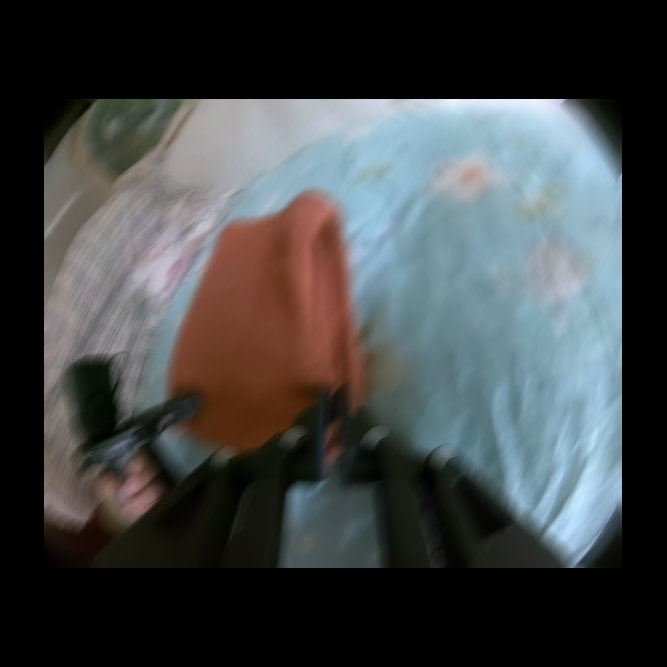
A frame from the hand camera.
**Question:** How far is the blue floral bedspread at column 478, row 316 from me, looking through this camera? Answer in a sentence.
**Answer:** The camera sees the blue floral bedspread at column 478, row 316 at a depth of 105 mm.

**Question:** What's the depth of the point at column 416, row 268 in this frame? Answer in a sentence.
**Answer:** Measured from the camera, the point at column 416, row 268 is 153 mm away.

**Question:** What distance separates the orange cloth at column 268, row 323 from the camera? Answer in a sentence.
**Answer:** The orange cloth at column 268, row 323 has a depth from the camera of 156 mm.

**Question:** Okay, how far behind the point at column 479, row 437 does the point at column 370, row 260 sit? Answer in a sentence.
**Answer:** Seen from the camera, the point at column 370, row 260 lies further off than the point at column 479, row 437 by about 114 mm.

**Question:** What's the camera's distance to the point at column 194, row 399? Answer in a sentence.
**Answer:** The camera sees the point at column 194, row 399 at a depth of 161 mm.

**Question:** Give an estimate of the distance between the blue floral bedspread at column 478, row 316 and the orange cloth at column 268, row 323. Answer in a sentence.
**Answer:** The direct distance between the blue floral bedspread at column 478, row 316 and the orange cloth at column 268, row 323 works out to 138 mm.

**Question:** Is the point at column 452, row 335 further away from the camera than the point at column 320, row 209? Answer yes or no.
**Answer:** no

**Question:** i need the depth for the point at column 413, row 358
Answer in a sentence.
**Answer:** The distance between the lens and the point at column 413, row 358 is 119 mm.

